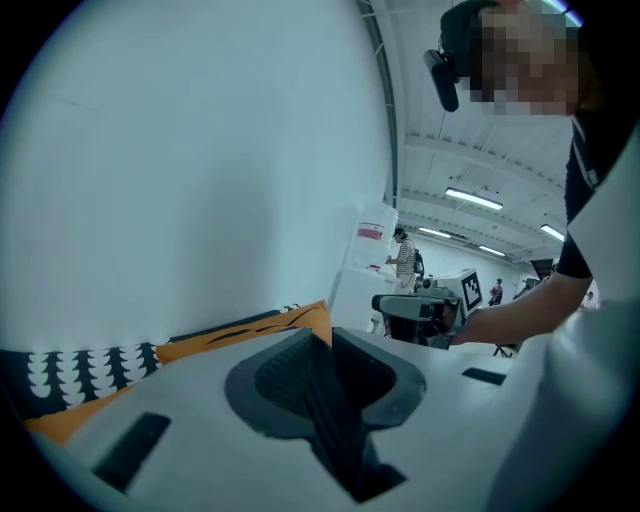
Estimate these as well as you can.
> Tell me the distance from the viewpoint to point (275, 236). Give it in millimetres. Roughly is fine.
Roughly 445 mm
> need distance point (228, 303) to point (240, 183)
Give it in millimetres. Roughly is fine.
Roughly 295 mm
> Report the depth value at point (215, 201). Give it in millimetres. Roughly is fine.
Roughly 261 mm
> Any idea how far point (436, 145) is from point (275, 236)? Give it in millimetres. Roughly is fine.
Roughly 2413 mm
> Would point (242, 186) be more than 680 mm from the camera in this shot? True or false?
False
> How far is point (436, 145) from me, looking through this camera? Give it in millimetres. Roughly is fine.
Roughly 1441 mm
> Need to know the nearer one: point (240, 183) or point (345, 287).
Point (240, 183)
